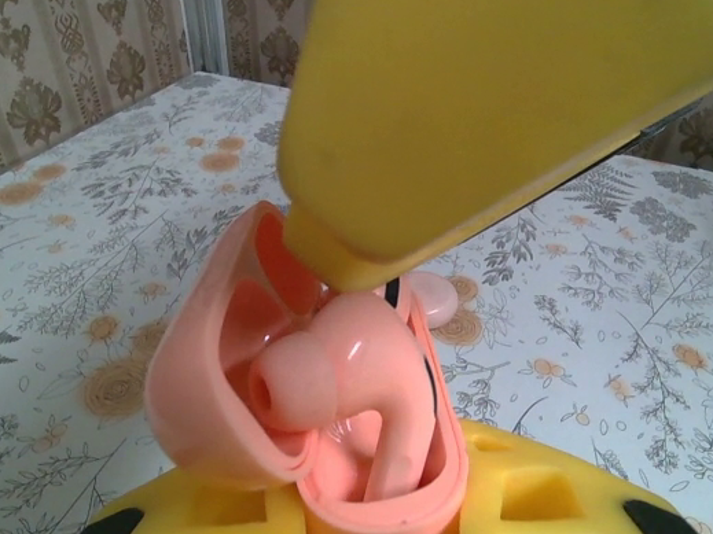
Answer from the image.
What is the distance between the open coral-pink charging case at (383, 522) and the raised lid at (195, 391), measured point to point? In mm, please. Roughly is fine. 26
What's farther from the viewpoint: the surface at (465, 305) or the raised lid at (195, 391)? surface at (465, 305)
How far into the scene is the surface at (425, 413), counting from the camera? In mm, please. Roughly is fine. 69
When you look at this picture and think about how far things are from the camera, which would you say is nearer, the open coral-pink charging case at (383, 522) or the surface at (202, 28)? open coral-pink charging case at (383, 522)
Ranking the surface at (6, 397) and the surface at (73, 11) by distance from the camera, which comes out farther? surface at (73, 11)
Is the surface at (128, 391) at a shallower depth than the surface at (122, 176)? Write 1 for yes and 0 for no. 1
